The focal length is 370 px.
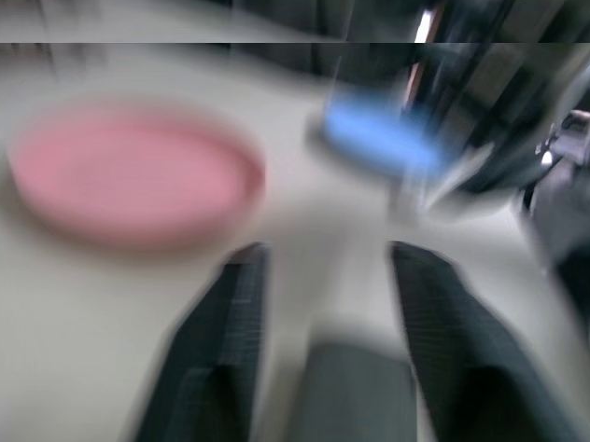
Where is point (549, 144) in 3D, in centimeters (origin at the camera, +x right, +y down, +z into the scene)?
(10.7, -3.2, 15.2)

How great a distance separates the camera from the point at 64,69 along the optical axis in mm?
410

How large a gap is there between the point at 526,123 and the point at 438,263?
110 millimetres

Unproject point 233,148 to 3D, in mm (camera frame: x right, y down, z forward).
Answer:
(-55, -66, 336)

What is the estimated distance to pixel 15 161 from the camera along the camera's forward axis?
0.234 meters

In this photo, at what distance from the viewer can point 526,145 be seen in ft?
0.497

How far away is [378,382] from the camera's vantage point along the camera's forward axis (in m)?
0.158

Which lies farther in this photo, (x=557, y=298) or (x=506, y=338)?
(x=557, y=298)

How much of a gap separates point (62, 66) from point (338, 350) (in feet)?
1.453

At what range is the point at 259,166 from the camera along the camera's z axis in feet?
1.030

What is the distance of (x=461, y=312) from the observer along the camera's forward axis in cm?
6.7

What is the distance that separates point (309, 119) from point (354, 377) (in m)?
0.355

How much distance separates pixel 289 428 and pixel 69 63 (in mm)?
466

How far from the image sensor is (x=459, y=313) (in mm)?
67

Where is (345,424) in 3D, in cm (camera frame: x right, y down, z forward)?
(2.0, 7.9, 14.1)

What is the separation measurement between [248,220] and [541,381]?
0.745 ft

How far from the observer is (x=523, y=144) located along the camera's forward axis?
0.150 metres

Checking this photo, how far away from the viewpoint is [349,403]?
0.485 feet

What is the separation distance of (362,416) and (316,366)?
2.7 centimetres
